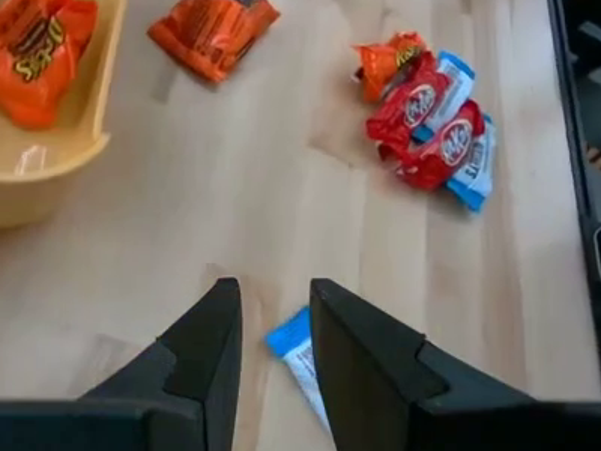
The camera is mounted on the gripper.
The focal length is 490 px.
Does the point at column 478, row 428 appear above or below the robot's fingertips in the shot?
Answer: below
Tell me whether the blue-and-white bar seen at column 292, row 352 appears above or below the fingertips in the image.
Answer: below
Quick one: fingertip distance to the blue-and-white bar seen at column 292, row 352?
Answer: 13.4 cm
